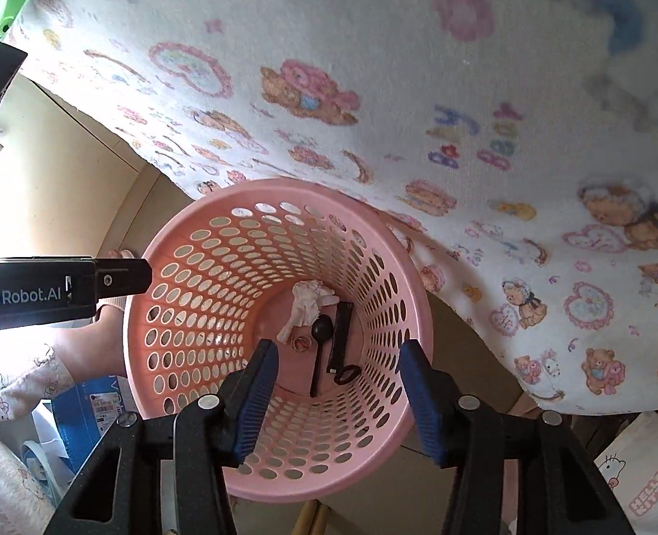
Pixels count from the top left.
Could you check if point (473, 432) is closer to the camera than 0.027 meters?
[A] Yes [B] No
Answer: [B] No
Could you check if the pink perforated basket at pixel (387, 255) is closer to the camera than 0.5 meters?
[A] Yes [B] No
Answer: [A] Yes
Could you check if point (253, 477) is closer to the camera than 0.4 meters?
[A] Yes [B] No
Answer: [A] Yes
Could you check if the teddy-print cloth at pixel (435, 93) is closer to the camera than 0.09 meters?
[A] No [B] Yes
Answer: [B] Yes
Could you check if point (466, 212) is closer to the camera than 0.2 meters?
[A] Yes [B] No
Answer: [A] Yes
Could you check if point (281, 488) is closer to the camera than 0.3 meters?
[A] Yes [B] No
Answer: [A] Yes
